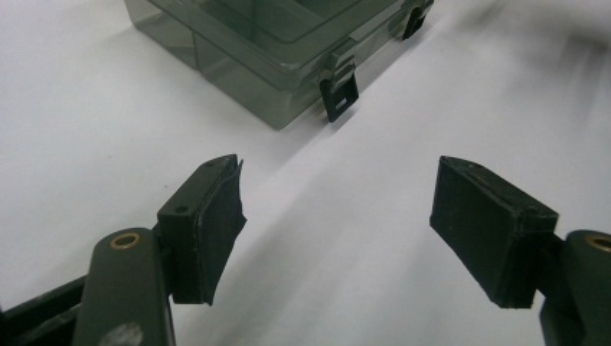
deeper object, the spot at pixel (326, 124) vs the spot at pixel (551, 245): The spot at pixel (326, 124)
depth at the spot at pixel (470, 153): 20 cm
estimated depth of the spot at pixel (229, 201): 9 cm
